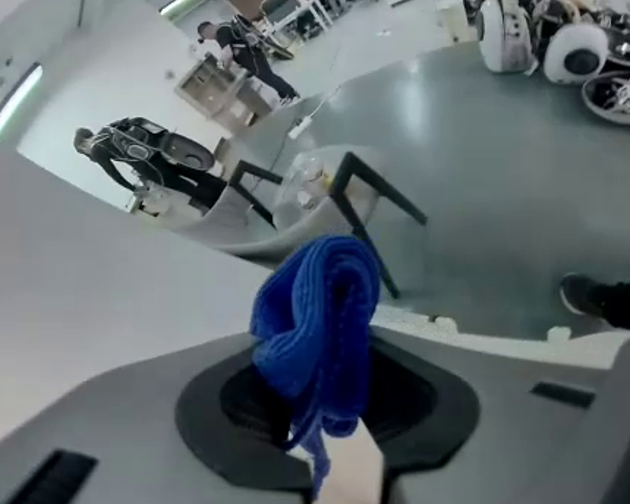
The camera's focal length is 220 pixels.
1. Is the surface at column 296, row 364 or the surface at column 365, row 35 the nearer one?
The surface at column 296, row 364
2. Distance from camera: which is greater, the surface at column 224, row 204 or the surface at column 415, row 189?
The surface at column 415, row 189
3. Camera distance of the surface at column 277, row 123, in metres? A rough figure will do.
2.2 m
4. Need depth of the surface at column 167, row 208 from the camera. Use metres. A rough figure will do.
2.0 m
5. Depth to the surface at column 232, row 112, please. Use metres. A rough figure will do.
2.9 m
